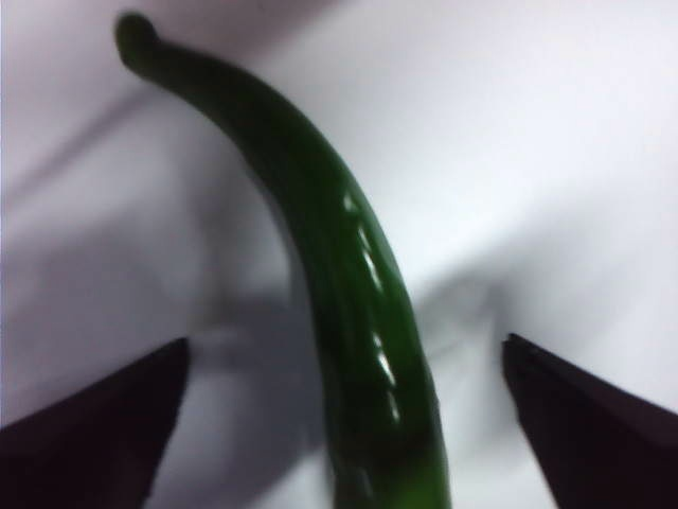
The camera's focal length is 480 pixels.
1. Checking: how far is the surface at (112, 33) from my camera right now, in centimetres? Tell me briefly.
Somewhere near 13.0 centimetres.
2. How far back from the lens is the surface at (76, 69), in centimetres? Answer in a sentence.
It's about 13.3 centimetres away.
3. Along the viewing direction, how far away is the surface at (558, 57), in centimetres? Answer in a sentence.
The camera is 14.1 centimetres from the surface at (558, 57).
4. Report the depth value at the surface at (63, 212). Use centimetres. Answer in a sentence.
Its depth is about 13.5 centimetres.
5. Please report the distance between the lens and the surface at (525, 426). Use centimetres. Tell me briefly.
Depth: 8.4 centimetres.
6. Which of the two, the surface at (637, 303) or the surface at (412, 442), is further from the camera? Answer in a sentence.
The surface at (637, 303) is the farther one.
